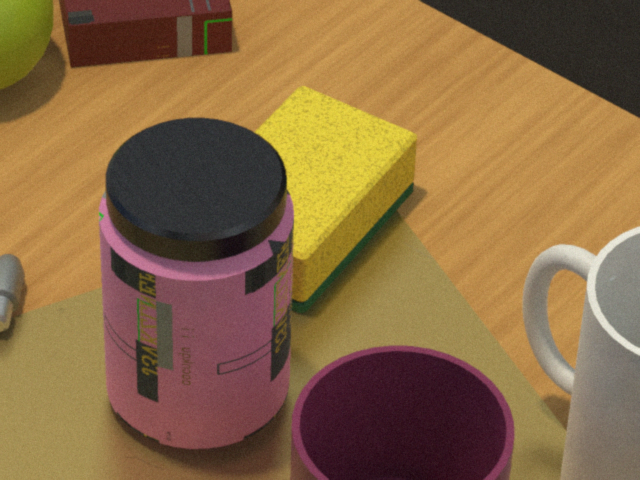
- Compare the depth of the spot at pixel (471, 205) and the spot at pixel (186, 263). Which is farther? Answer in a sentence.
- The spot at pixel (471, 205) is further.
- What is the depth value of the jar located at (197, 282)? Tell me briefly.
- Around 99.8 centimeters.
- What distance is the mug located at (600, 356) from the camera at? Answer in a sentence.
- The mug located at (600, 356) sits about 98.2 centimeters away.
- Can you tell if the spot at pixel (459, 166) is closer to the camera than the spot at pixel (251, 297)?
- No
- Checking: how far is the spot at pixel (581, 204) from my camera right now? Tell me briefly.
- Close to 118.3 centimeters.
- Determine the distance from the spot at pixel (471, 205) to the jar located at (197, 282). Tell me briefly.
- 21.8 centimeters
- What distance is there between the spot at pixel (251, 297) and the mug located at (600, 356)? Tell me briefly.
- Just about 13.6 centimeters.
